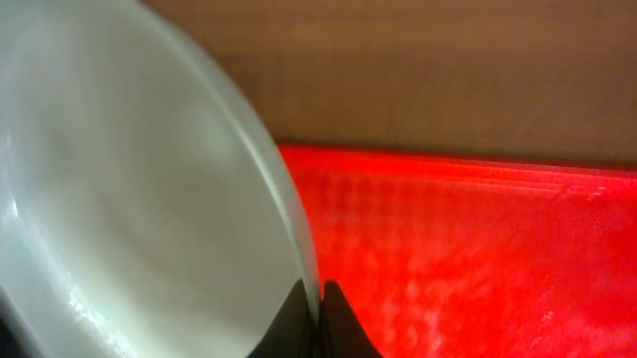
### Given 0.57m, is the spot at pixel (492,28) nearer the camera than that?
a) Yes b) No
a

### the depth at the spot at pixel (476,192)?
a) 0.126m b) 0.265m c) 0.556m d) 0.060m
b

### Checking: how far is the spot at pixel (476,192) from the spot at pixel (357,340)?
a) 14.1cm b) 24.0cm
b

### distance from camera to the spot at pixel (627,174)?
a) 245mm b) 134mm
a

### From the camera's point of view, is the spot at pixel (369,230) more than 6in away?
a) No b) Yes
b

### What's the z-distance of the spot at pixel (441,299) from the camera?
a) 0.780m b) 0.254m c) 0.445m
b

